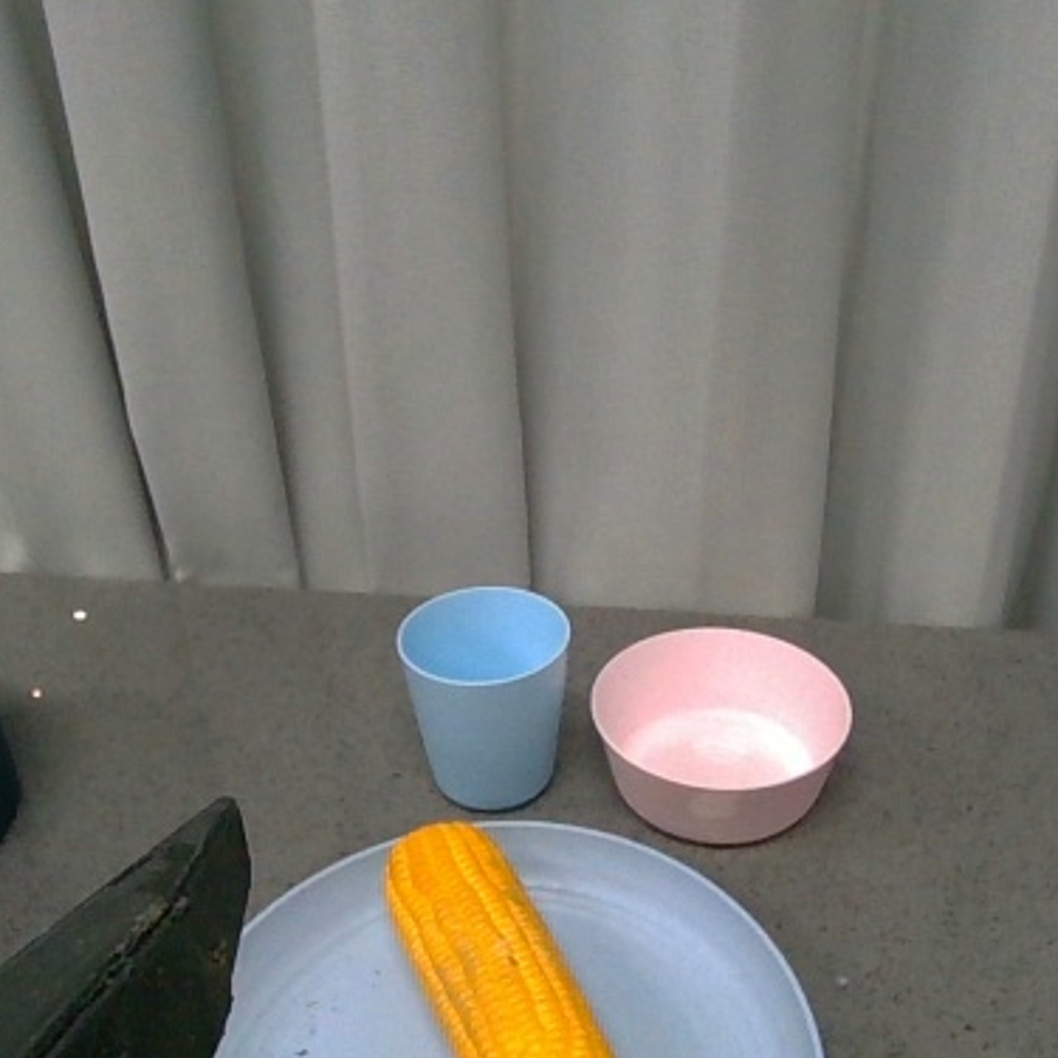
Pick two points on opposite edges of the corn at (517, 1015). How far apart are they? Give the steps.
Physical span ~ 4.6 cm
Endpoints: (453, 1048), (576, 986)
Span in the image = sqrt((576 - 453)**2 + (1048 - 986)**2) = 138 px
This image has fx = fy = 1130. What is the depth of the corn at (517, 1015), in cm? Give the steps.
Depth = focal length * physical span / span in the image = 1130 * 4.6 / 138 = 37.7 cm
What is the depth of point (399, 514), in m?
0.656
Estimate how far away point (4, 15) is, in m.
0.540
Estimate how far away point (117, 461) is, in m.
0.669
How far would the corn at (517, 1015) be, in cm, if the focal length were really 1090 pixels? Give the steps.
Depth = focal length * physical span / span in the image = 1090 * 4.6 / 138 = 36.3 cm
